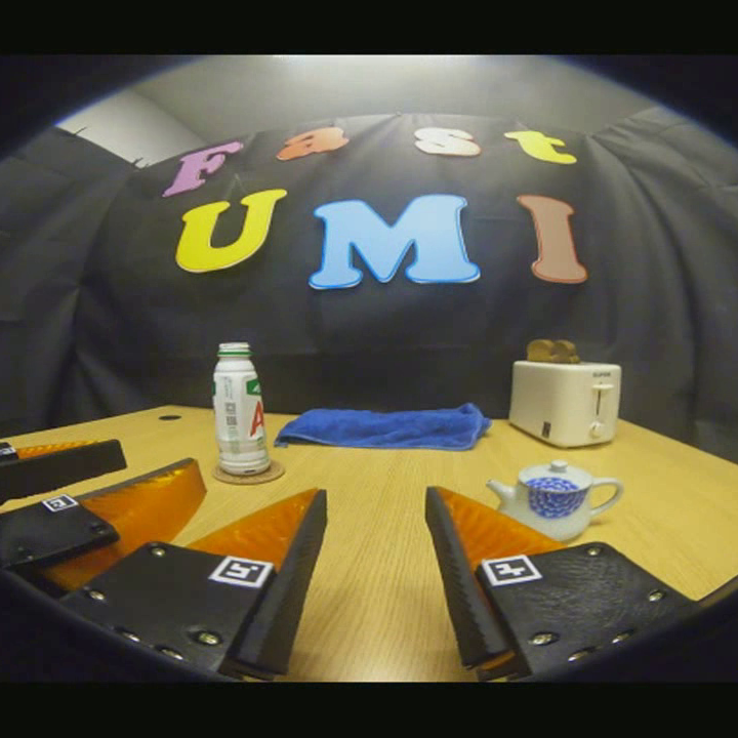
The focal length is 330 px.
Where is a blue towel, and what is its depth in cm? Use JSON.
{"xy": [416, 428], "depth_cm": 54.7}
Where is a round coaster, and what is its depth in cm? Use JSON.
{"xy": [275, 469], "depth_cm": 40.1}
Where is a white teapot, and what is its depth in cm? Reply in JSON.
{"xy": [547, 498], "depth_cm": 19.0}
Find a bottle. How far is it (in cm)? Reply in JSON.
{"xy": [238, 396], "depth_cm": 36.4}
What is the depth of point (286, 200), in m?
0.747
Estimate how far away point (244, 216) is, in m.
0.753
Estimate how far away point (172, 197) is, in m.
0.808
